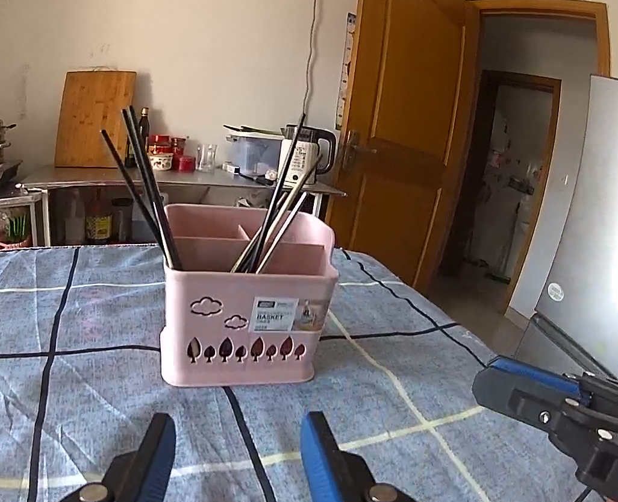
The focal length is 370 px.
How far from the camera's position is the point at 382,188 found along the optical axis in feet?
5.581

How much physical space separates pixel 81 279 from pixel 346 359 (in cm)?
36.3

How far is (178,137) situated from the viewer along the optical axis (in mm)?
1541

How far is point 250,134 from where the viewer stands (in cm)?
145.1

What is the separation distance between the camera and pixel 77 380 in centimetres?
25.8

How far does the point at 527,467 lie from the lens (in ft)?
0.890

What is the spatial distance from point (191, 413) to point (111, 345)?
0.410 feet

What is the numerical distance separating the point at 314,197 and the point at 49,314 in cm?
122.4

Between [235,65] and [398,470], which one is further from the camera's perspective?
[235,65]

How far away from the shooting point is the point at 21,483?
0.149m

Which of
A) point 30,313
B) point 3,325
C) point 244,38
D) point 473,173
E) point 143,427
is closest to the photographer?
point 143,427

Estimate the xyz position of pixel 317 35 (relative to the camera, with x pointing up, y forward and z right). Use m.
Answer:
(1.105, 1.670, 0.096)

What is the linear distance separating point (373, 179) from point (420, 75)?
59.0 centimetres

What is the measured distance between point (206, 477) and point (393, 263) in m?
1.775

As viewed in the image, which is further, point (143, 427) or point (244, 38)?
point (244, 38)

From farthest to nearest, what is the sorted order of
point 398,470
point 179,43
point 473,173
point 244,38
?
point 473,173
point 244,38
point 179,43
point 398,470

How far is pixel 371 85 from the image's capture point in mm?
1498

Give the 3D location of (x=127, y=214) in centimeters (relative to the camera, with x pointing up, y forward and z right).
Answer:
(17.8, 143.5, -75.2)

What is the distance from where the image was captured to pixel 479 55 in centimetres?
170.4

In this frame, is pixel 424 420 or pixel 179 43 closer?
pixel 424 420

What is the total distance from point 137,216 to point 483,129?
3054mm

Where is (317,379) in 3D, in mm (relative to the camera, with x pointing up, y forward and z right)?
(-123, 346, 10)

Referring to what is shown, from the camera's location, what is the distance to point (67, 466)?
17.7 centimetres
